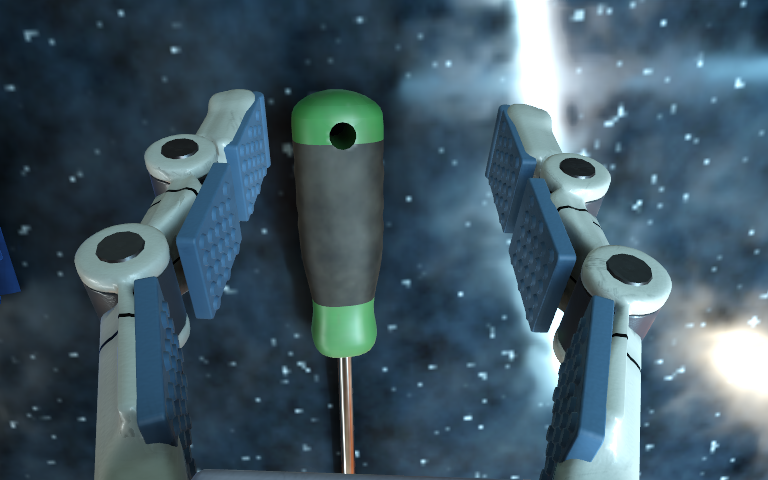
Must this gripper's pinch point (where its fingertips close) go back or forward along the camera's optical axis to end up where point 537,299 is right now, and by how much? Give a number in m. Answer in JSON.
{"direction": "back", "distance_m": 0.029}

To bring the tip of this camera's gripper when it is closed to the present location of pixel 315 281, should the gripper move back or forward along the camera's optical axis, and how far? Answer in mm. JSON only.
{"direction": "forward", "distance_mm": 62}

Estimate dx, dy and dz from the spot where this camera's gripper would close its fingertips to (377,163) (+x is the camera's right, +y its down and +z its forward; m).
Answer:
(-0.001, -0.007, 0.050)

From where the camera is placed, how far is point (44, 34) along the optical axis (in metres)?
0.199

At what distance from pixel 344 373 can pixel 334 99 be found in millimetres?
111

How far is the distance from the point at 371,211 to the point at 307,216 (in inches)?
0.89

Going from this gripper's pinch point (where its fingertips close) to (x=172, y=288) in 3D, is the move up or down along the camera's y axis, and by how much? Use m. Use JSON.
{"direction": "down", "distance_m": 0.028}

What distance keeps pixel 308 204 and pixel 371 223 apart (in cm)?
2.3

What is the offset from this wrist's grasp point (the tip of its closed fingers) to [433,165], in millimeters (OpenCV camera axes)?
(21, -10, 76)

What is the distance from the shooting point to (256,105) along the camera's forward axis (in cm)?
13.7

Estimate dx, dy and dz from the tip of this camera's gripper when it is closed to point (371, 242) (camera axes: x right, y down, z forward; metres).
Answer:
(-0.003, 0.020, 0.058)

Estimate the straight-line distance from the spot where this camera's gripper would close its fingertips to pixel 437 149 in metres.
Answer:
0.079

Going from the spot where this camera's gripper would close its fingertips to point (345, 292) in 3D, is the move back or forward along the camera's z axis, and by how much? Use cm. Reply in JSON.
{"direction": "forward", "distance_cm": 6.3}

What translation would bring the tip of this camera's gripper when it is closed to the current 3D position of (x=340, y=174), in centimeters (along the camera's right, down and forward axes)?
(-1.4, -0.3, 4.5)

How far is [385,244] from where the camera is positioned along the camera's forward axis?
0.224 meters

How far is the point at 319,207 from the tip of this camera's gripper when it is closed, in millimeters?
54

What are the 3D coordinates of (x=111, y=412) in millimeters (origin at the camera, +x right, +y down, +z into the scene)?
(-38, 24, 77)

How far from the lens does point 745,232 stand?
0.224 meters

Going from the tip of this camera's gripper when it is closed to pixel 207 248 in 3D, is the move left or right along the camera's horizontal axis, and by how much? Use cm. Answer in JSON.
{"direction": "left", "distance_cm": 3.3}

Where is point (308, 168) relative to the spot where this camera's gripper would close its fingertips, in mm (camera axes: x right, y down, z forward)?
(-24, -5, 46)
